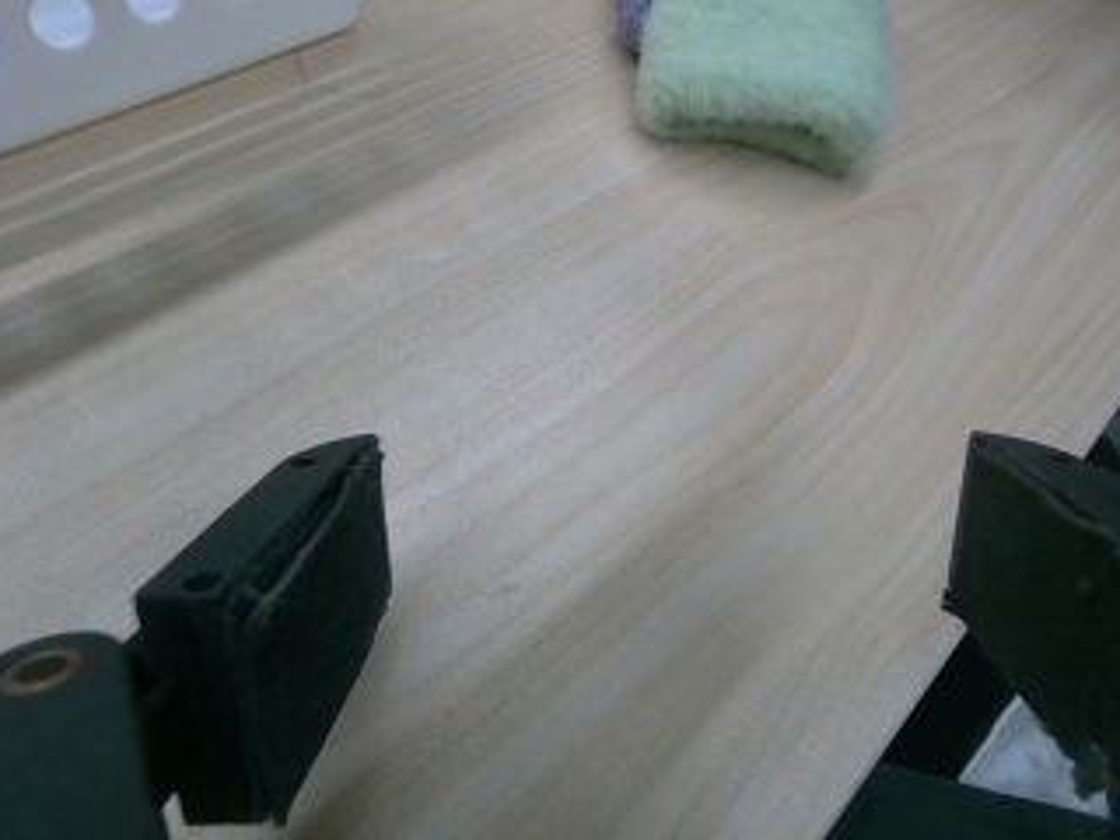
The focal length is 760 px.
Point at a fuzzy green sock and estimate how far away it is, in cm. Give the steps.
Location: (764, 71)
Edge pixels: (638, 87), (887, 87)
Apparent span = 887 - 638 = 249 px
Real span ≈ 5.9 cm
Distance = focal length × real span / apparent span = 760 × 5.9 / 249 = 18.0 cm
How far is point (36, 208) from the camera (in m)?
0.127
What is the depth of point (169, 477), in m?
0.112
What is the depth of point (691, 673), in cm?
11.7
